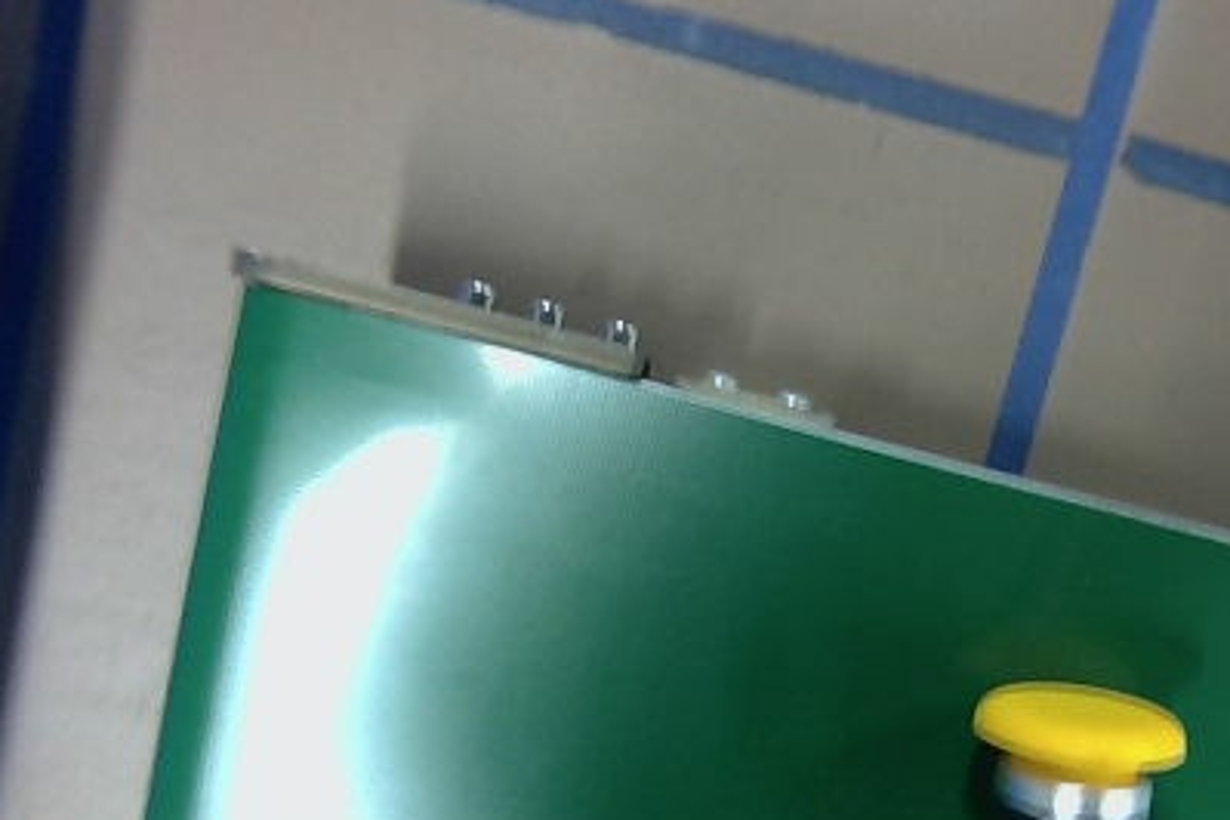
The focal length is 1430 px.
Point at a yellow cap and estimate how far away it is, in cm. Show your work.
Location: (1095, 738)
Edges: (975, 716), (1184, 751)
Size in the image = √((1184 − 975)² + (751 − 716)²) = 212 px
True size ≈ 4.2 cm
Distance from the camera = focal length × true size / size in the image = 1430 × 4.2 / 212 = 28.3 cm
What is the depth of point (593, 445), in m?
0.280
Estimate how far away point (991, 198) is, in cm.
34.1
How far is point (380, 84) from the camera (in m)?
0.336
